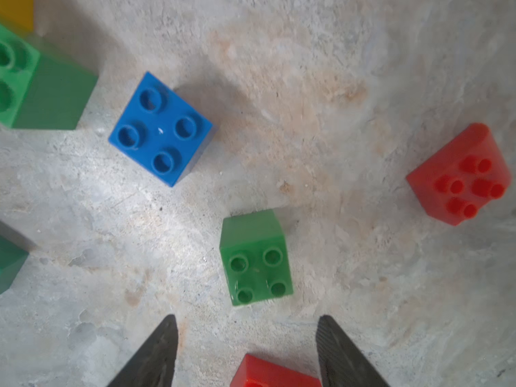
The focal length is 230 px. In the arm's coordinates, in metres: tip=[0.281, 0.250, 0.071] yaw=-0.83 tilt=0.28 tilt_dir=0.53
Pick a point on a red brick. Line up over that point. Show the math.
Red brick: pixel (275, 373)
Spot straight below the gripper: (247, 292)
Error right in the image ≈ 0.022 m
Error up in the image ≈ -0.084 m
Image right, in the arm's axes = (cos(yaw), sin(yaw)) = (cos(-0.83), sin(-0.83)) = (0.675, -0.738)
Image up, in the arm's axes = (-sin(yaw), cos(yaw)) = (0.738, 0.675)
Move = error right × image right + error up × image up = 0.022 × (0.675, -0.738) + (-0.084) × (0.738, 0.675) = (-0.047, -0.073) m
Goal = tip + move = (0.281, 0.250) + (-0.047, -0.073) = (0.234, 0.177) m
Distance to move = √((-0.047)² + (-0.073)²) = 0.087 m
Lined up to begin with (within 0.02 m)? 0.087 ≥ 0.02, so no
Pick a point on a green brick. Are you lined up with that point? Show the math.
Green brick: pixel (255, 257)
Spot straight below the gripper: (247, 292)
Error right in the image ≈ 0.003 m
Error up in the image ≈ 0.017 m
Image right, in the arm's axes = (cos(yaw), sin(yaw)) = (cos(-0.83), sin(-0.83)) = (0.675, -0.738)
Image up, in the arm's axes = (-sin(yaw), cos(yaw)) = (0.738, 0.675)
Move = error right × image right + error up × image up = 0.003 × (0.675, -0.738) + 0.017 × (0.738, 0.675) = (0.015, 0.009) m
Goal = tip + move = (0.281, 0.250) + (0.015, 0.009) = (0.296, 0.259) m
Distance to move = √(0.015² + 0.009²) = 0.017 m
Lined up (within 0.02 m)? 0.017 < 0.02, so yes
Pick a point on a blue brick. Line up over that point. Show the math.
Blue brick: pixel (159, 128)
Spot straight below the gripper: (247, 292)
Error right in the image ≈ -0.036 m
Error up in the image ≈ 0.073 m
Image right, in the arm's axes = (cos(yaw), sin(yaw)) = (cos(-0.83), sin(-0.83)) = (0.675, -0.738)
Image up, in the arm's axes = (-sin(yaw), cos(yaw)) = (0.738, 0.675)
Move = error right × image right + error up × image up = -0.036 × (0.675, -0.738) + 0.073 × (0.738, 0.675) = (0.030, 0.076) m
Goal = tip + move = (0.281, 0.250) + (0.030, 0.076) = (0.311, 0.326) m
Distance to move = √(0.030² + 0.076²) = 0.082 m
Lined up to begin with (within 0.02 m)? 0.082 ≥ 0.02, so no
